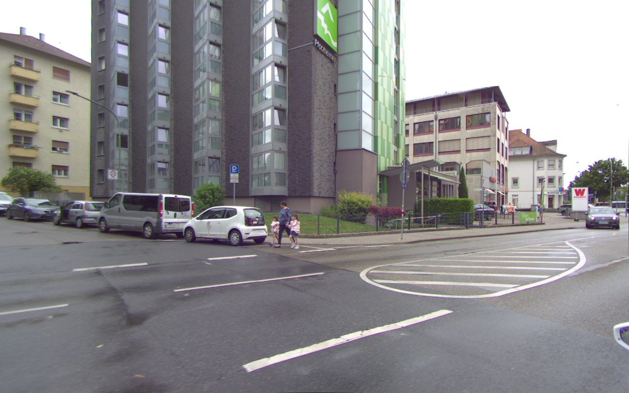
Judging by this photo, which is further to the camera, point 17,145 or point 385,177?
point 17,145

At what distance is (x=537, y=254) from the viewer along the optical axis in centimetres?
916

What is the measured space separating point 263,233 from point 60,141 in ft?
138

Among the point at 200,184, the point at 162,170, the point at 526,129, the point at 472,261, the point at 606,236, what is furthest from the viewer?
the point at 526,129

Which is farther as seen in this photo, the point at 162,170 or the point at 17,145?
the point at 17,145

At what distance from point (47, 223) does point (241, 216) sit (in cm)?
1612

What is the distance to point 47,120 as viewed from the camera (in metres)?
39.9

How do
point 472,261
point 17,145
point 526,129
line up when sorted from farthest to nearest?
1. point 526,129
2. point 17,145
3. point 472,261

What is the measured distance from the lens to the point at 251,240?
13.2m

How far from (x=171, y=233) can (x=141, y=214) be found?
2.17 meters

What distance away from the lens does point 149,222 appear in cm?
1387

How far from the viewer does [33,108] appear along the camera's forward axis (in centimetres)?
3872

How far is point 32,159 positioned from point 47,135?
3.34 m

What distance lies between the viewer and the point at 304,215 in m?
17.8

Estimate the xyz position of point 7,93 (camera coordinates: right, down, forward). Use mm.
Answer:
(-35121, -11506, 36619)

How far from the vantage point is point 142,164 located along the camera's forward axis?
1092 inches

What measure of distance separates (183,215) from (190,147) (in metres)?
11.4

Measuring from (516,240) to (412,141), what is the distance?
37.8m

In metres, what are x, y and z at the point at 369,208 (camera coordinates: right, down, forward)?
(2.94, 0.50, 18.00)

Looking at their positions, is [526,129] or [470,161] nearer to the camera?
[470,161]

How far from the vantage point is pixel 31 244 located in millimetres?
10891

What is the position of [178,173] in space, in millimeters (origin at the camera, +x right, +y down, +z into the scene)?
(-10987, -1966, 25540)

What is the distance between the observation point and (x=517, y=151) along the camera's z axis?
68526 mm
